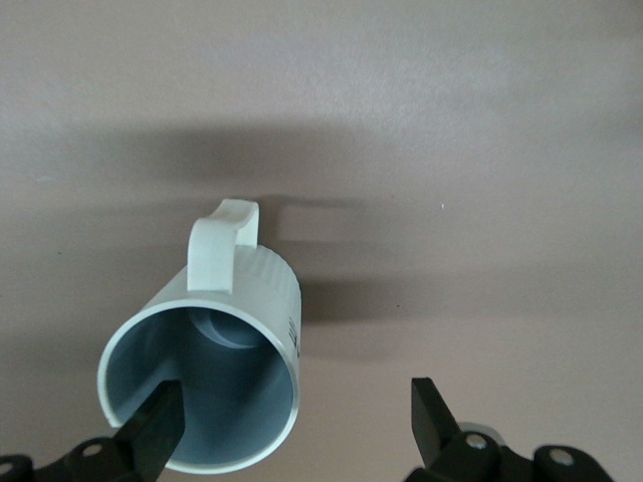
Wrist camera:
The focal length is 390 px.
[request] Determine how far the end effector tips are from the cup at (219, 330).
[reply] 96 millimeters
